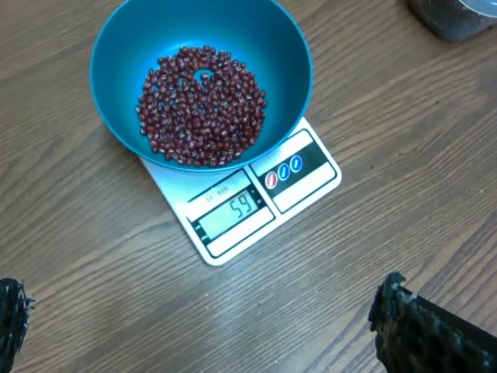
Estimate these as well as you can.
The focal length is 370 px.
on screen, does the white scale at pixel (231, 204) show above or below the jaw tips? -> In the photo, the white scale at pixel (231, 204) is above the jaw tips.
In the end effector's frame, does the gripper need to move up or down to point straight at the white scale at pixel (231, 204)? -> To aim directly at the white scale at pixel (231, 204), the end effector must shift, in its own frame, down.
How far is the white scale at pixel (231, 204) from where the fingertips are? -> My estimate: 23.7 cm.
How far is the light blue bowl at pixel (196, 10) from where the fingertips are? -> My estimate: 28.9 cm.
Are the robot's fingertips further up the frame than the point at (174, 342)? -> Yes.
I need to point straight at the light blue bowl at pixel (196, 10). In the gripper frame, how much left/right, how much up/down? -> Move the gripper 0.7 cm left and 5.8 cm up.
